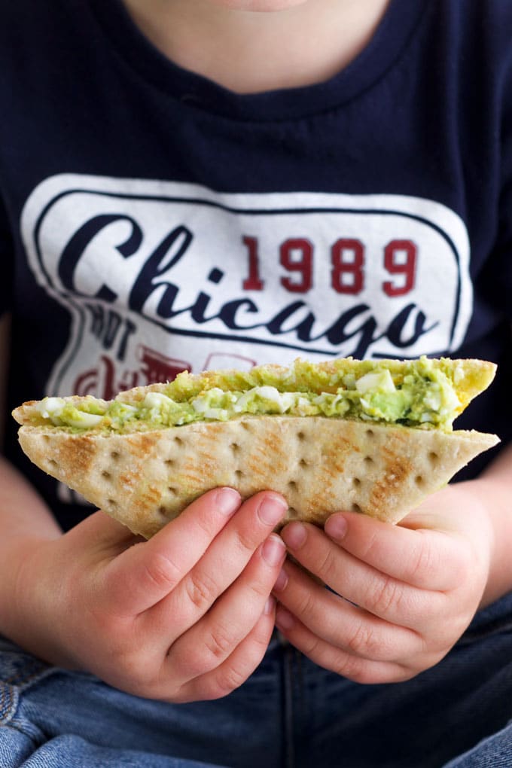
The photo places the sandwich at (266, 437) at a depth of 16 in.
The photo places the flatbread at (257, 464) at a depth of 16 in.
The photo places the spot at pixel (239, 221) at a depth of 21 in.
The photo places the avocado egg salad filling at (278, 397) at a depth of 16 in.
